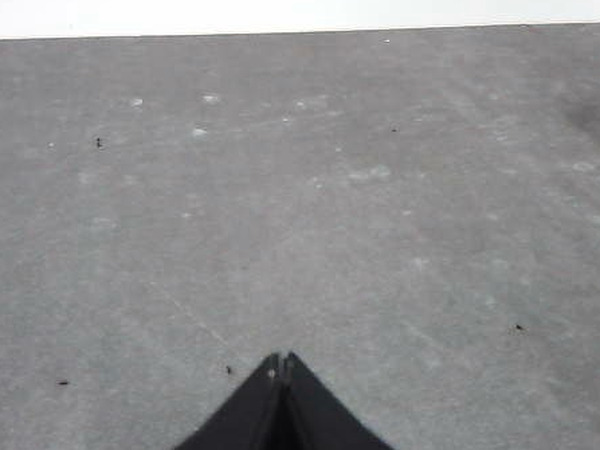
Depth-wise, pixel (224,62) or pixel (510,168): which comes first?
Pixel (510,168)

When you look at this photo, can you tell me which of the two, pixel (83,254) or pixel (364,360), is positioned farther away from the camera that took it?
Pixel (83,254)

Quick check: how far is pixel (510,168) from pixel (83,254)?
Approximately 30 centimetres

